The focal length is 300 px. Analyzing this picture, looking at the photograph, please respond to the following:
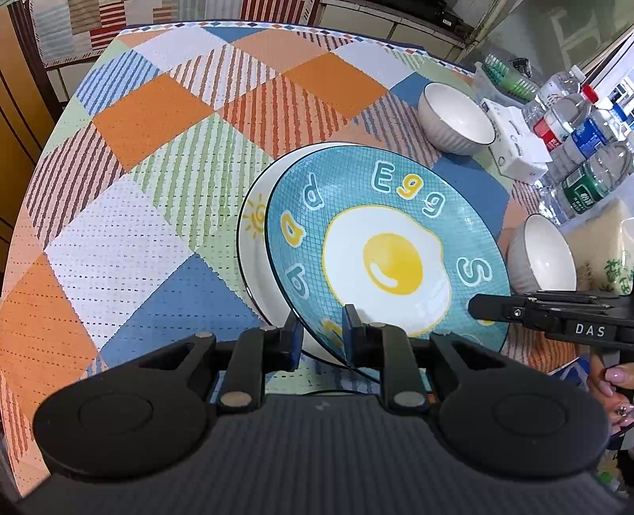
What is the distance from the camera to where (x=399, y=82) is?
1.396ft

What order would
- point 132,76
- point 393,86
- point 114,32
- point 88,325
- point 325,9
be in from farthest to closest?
point 325,9 > point 114,32 > point 393,86 > point 132,76 > point 88,325

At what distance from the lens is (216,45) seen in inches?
14.34

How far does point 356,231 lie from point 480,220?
115 mm

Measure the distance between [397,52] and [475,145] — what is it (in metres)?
0.308

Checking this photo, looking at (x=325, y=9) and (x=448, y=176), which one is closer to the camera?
(x=448, y=176)

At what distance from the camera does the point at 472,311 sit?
0.631 feet

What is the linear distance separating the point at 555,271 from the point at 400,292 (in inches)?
10.72

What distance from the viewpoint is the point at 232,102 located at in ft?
1.042

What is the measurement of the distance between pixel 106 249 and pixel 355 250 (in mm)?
217

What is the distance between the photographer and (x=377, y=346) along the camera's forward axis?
102 millimetres

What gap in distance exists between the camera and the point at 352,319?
0.123m

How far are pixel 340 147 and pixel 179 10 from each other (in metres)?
1.198

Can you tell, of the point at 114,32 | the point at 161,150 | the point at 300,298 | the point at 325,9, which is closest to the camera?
the point at 300,298

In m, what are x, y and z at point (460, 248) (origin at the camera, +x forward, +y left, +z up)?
(0.232, -0.118, -0.003)

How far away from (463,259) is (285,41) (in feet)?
1.414

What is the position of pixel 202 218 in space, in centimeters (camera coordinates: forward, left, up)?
(25.2, 10.7, 2.5)

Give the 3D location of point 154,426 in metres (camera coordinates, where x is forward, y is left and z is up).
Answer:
(0.044, 0.034, -0.037)

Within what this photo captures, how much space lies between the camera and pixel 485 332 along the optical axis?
0.182 metres

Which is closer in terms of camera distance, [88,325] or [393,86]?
[88,325]

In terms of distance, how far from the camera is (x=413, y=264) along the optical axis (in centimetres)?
21.8

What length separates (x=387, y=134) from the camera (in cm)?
35.8

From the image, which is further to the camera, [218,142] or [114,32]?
[114,32]
